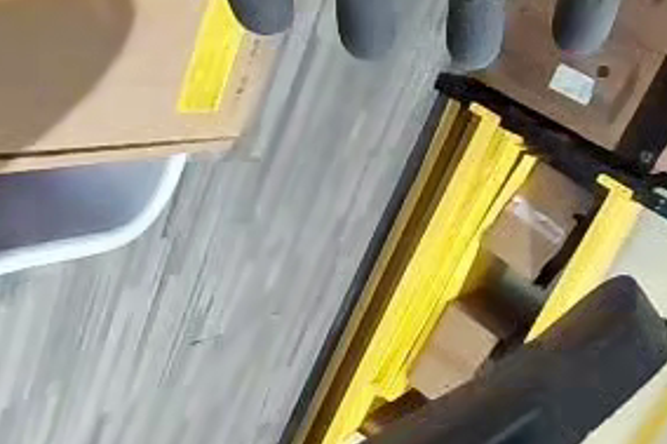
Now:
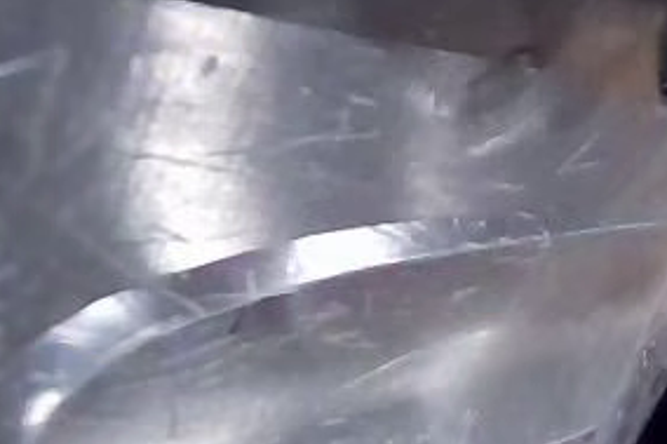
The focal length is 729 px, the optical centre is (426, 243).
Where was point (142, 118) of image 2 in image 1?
out of view
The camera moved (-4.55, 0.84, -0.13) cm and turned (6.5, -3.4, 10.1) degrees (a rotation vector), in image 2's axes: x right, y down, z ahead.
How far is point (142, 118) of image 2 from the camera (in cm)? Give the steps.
In image 1: out of view, so can't triangulate
Depth ≈ 7.0 cm
